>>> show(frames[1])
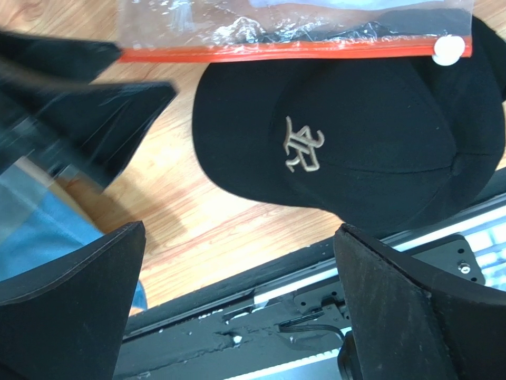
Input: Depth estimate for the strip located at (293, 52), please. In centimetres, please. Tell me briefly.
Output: Maybe 24.6 cm.
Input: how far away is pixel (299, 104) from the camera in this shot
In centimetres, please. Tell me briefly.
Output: 26.6 cm.
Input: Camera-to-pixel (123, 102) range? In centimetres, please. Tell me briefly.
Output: It's roughly 20.3 cm from the lens.
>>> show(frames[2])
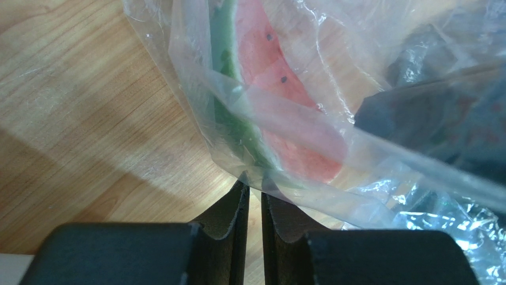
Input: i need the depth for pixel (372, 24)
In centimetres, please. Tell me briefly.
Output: The camera is 18.4 cm from pixel (372, 24).
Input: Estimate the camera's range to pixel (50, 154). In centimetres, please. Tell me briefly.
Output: It's 12.6 cm away.
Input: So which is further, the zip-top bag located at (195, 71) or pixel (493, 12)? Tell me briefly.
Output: Pixel (493, 12) is the farther one.
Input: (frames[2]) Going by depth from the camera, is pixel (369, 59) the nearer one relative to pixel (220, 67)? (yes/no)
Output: No
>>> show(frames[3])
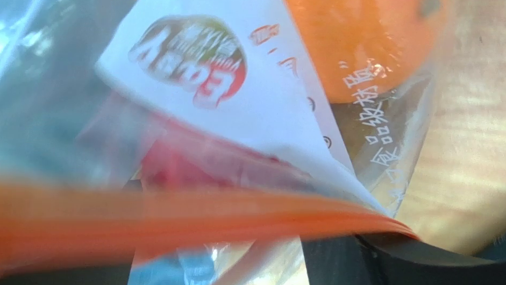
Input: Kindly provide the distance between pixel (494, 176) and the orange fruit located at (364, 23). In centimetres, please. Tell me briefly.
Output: I get 11.7 cm.
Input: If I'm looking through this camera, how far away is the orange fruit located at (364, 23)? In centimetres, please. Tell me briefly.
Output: It's roughly 19.8 cm from the lens.
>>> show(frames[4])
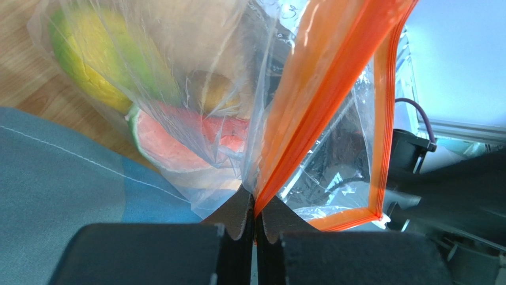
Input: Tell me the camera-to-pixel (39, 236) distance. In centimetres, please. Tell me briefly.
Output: About 12.7 cm.
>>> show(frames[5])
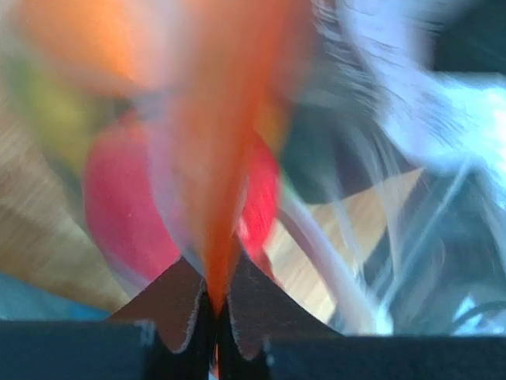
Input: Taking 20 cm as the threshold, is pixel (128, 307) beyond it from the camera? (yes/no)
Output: No
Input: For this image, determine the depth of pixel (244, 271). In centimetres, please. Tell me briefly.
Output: Depth: 10.5 cm.
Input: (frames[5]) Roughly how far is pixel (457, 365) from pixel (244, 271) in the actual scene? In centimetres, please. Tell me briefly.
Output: Roughly 7.3 cm in a straight line.
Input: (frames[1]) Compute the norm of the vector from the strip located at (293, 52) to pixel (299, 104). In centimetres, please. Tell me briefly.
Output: 3.9 cm or so.
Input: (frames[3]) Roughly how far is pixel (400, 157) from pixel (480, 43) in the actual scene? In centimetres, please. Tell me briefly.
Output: approx 7.3 cm
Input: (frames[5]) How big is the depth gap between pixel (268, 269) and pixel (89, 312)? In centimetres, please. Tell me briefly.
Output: I'd say 6.9 cm.
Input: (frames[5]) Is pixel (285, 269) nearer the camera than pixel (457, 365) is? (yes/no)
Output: No
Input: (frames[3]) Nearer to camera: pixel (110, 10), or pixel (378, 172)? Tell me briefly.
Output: Pixel (110, 10) is closest.
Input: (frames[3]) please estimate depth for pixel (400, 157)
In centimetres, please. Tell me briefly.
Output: 22.3 cm.
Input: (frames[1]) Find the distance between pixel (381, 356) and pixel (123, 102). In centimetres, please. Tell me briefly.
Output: I get 18.6 cm.
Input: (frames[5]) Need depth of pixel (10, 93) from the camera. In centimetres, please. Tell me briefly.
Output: Approximately 27.2 cm.
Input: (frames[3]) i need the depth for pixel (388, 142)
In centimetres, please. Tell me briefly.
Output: That's 22.0 cm.
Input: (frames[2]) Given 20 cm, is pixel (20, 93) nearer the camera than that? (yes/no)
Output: Yes
